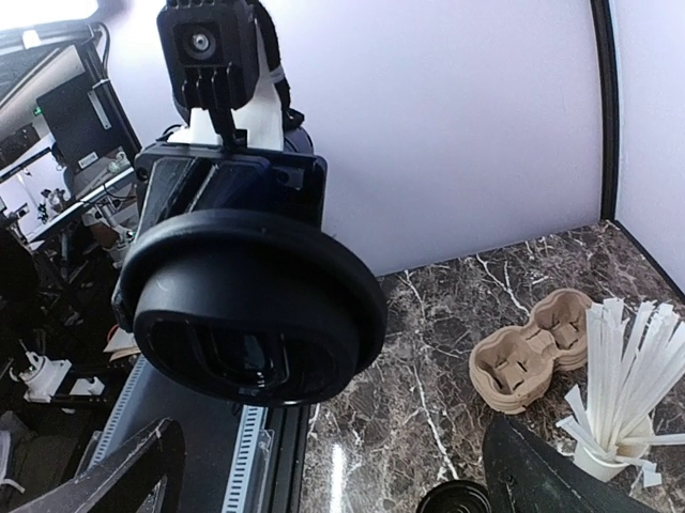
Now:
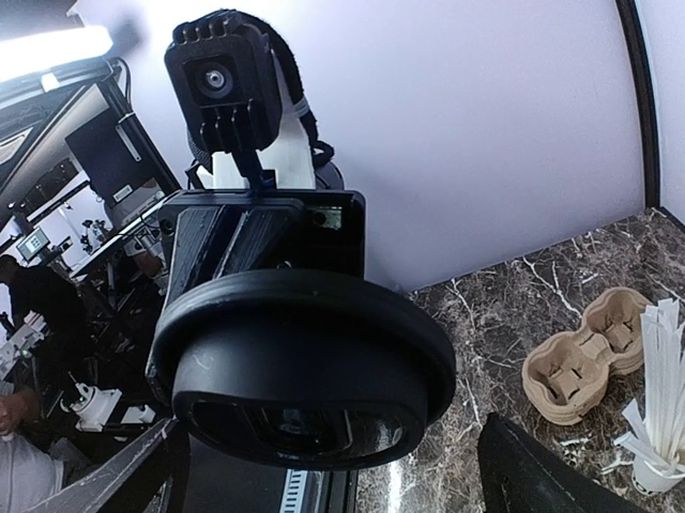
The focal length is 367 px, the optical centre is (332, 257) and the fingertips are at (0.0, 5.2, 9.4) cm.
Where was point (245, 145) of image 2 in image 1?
[221, 104]
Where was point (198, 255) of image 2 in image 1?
[168, 200]
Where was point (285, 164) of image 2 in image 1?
[256, 125]
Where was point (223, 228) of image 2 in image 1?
[193, 177]
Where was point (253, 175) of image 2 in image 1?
[226, 133]
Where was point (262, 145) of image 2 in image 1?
[237, 105]
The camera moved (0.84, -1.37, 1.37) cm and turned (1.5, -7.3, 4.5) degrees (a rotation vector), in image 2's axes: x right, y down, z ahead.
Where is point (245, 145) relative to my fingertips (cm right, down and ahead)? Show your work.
Match in image 1: (221, 104)
Lens distortion: too large to triangulate
Depth ≈ 13.8 cm
Right of the camera ≈ -3.4 cm
Down from the camera ≈ -4.4 cm
Offset = (right, down, depth) - fingertips = (-3.4, -4.4, 13.8) - (0.0, 5.2, 9.4) = (-3.4, -9.6, 4.4) cm
Between the fingers? no
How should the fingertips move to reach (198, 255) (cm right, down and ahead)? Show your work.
Match in image 1: (168, 200)
Lens distortion: too large to triangulate
Depth ≈ 13.0 cm
Right of the camera ≈ -5.0 cm
Down from the camera ≈ 0.0 cm
Offset = (right, down, depth) - fingertips = (-5.0, 0.0, 13.0) - (0.0, 5.2, 9.4) = (-5.0, -5.2, 3.6) cm
Between the fingers? no
